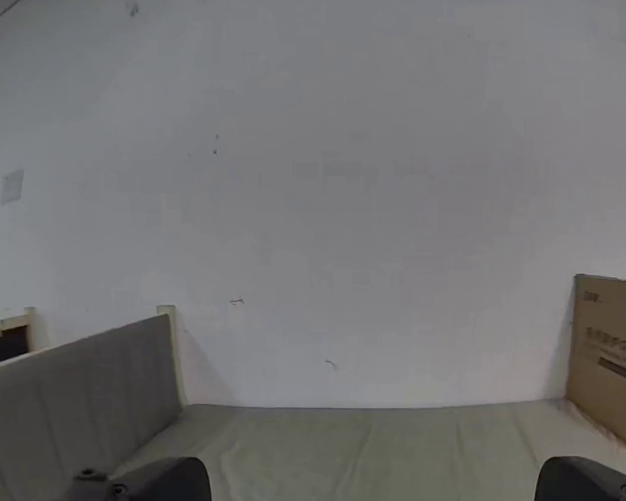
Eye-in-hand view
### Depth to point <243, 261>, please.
about 1.186 metres

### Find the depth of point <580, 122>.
about 0.988 metres

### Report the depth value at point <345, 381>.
about 1.116 metres

